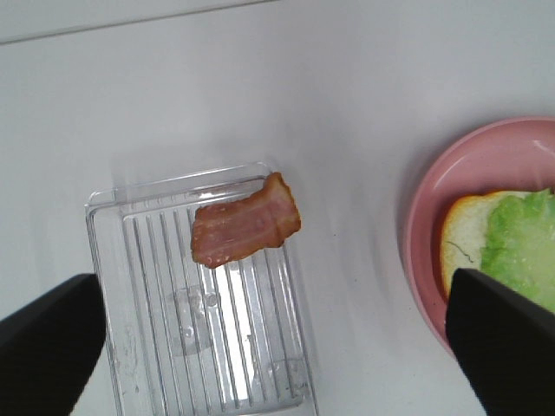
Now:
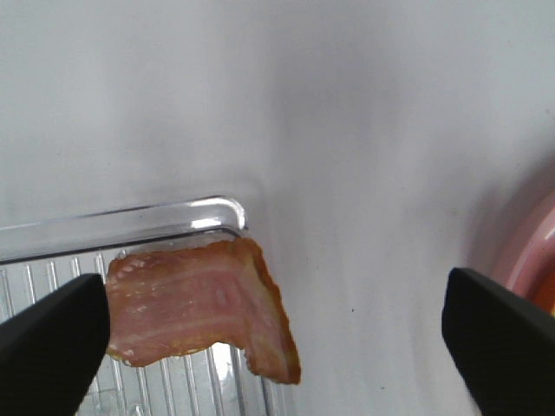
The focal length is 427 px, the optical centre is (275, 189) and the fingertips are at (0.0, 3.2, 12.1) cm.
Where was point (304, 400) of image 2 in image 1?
[309, 288]
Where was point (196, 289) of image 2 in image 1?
[245, 222]
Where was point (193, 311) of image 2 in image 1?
[244, 233]
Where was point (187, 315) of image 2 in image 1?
[241, 236]
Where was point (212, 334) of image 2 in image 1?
[255, 245]
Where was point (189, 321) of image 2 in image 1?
[242, 240]
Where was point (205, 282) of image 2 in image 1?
[250, 217]
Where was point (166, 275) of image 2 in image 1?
[228, 215]
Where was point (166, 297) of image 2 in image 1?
[229, 227]
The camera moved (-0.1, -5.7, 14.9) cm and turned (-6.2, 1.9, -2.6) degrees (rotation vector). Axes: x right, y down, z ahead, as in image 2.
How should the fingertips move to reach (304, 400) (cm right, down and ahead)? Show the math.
Match in image 1: (309, 288)
Lens distortion: small
With the camera's turn undone = (309, 288) rotated by (6.2, -1.9, 2.6) degrees = (291, 241)
Shift in y = 241 - 400 = -159 px
Pixels from centre = 241 - 189 = 52 px
Depth = (focal length * move down - pixels from centre * move ahead) / shift = (427 * (-5.7) - 52 * 14.9) / (-159) = (-2433.9 - 774.8) / (-159) = -3208.7 / (-159) = 20.2 cm
Right of the camera = (x - centre x) * depth / focal length = (304 - 275) * 20.2 / 427 = 1.4 cm
Down from the camera = (y - centre y) * depth / focal length = (400 - 189) * 20.2 / 427 = 10.0 cm
From the fingertips = (right, down, depth) - fingertips = (1.4, 10.0, 20.2) - (0.0, 3.2, 12.1) = (1.4, 6.8, 8.1) cm
Between the fingers? no
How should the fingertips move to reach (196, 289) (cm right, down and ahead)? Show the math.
Match in image 1: (245, 222)
Lens distortion: small
With the camera's turn undone = (245, 222) rotated by (6.2, -1.9, 2.6) degrees = (230, 174)
Shift in y = 174 - 289 = -115 px
Pixels from centre = 174 - 189 = -15 px
Depth = (focal length * move down - pixels from centre * move ahead) / shift = (427 * (-5.7) - (-15) * 14.9) / (-115) = (-2433.9 - (-223.5)) / (-115) = -2210.4 / (-115) = 19.2 cm
Right of the camera = (x - centre x) * depth / focal length = (196 - 275) * 19.2 / 427 = -3.6 cm
Down from the camera = (y - centre y) * depth / focal length = (289 - 189) * 19.2 / 427 = 4.5 cm
From the fingertips = (right, down, depth) - fingertips = (-3.6, 4.5, 19.2) - (0.0, 3.2, 12.1) = (-3.6, 1.3, 7.1) cm
Between the fingers? no
